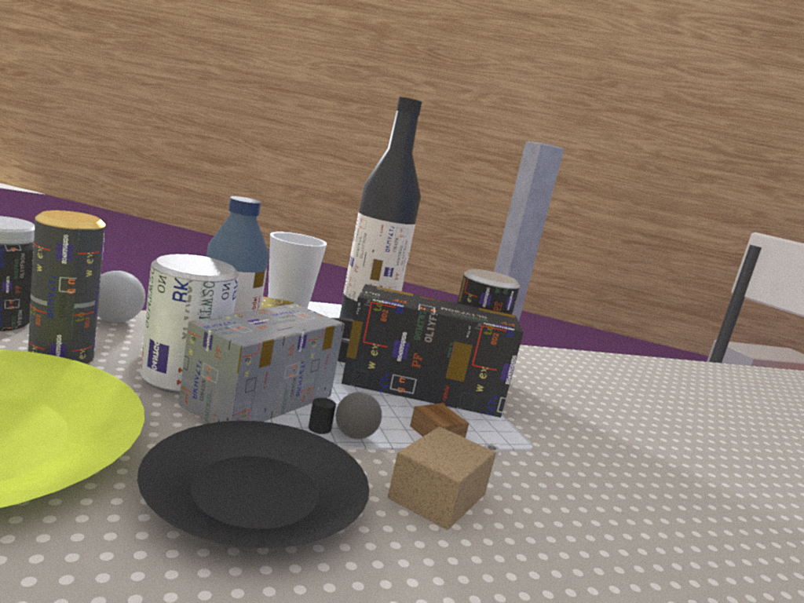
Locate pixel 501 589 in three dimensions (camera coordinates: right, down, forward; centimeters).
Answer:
(6.2, 17.9, 38.5)

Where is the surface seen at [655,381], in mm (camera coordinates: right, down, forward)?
(357, 114, 874)

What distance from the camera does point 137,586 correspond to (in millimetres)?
329

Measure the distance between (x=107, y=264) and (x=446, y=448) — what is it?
3.076 meters

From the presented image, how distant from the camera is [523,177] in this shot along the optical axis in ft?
7.337

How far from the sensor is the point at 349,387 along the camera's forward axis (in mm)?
634

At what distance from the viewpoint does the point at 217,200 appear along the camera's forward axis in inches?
167.32

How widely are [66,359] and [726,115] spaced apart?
386.2 centimetres

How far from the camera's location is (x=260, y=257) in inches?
24.02

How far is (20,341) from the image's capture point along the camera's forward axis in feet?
1.918

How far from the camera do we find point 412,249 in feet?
13.314

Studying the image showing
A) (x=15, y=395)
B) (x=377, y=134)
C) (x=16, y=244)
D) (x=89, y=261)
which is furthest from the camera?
(x=377, y=134)

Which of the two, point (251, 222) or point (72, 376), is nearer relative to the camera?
point (72, 376)

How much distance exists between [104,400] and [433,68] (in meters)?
3.664

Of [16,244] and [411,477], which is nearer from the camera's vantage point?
[411,477]

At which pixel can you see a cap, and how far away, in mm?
(322, 415), 521 mm

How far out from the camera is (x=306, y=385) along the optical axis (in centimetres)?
56.2

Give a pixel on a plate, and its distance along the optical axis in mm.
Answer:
(253, 484), 429 mm

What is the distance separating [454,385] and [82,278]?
35.7 centimetres
